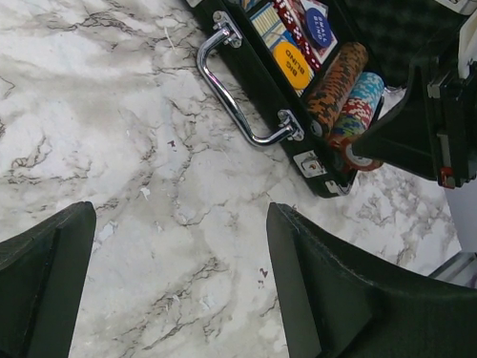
Prompt: I want to know the distance between the gripper fingertips and the curved chrome carrying handle.
Options: 21.4 cm | 12.2 cm
Response: 21.4 cm

